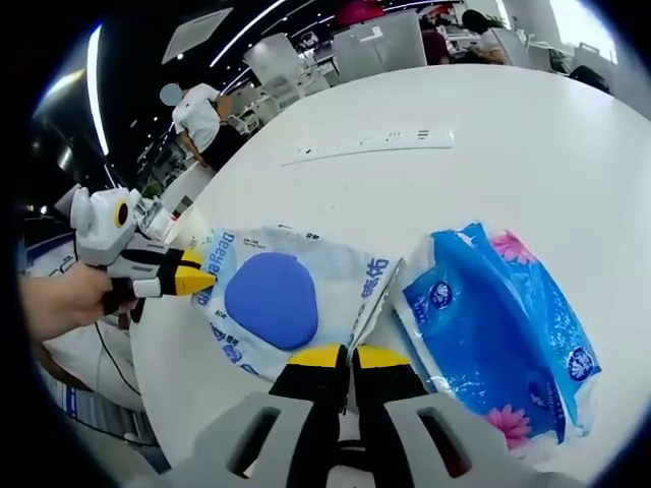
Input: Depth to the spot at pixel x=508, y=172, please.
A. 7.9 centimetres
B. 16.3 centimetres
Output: B.
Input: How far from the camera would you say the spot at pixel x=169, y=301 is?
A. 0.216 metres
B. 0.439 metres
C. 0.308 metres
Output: C.
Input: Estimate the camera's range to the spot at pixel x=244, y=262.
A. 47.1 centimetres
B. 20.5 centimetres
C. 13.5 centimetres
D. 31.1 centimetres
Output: B.
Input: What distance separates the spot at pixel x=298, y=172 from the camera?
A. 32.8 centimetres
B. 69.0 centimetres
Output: A.
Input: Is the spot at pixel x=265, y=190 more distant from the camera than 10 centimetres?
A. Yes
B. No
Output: A.
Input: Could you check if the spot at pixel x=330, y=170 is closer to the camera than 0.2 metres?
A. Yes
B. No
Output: B.
